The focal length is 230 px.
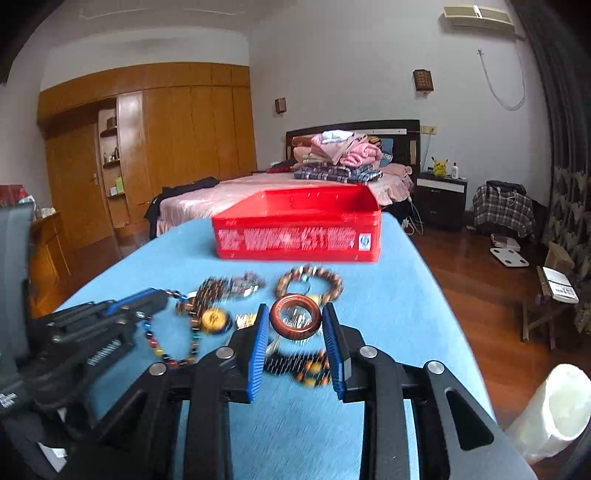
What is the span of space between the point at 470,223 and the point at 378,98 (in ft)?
5.43

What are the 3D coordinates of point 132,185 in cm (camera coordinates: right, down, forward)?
(-222.6, -91.2, 241.9)

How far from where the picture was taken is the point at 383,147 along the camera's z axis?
205.2cm

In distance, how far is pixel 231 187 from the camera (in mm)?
1629

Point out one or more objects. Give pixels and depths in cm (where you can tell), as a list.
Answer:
- brown ring (295, 314)
- tin (297, 236): 29.7 cm

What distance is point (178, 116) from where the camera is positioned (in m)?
2.58

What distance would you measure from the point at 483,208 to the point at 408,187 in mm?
752

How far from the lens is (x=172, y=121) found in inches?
99.93

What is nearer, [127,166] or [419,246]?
[419,246]

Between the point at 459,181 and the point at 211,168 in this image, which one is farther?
the point at 211,168

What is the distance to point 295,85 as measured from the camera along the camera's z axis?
8.652ft

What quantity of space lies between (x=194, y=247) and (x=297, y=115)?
10.284 feet

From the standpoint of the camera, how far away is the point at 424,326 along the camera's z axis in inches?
6.72

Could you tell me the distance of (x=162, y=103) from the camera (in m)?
2.32

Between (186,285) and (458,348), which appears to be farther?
(186,285)

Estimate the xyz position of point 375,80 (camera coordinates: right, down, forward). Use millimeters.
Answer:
(893, -1931, 1906)

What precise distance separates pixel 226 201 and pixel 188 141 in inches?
101.43

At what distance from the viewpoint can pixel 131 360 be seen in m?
0.15
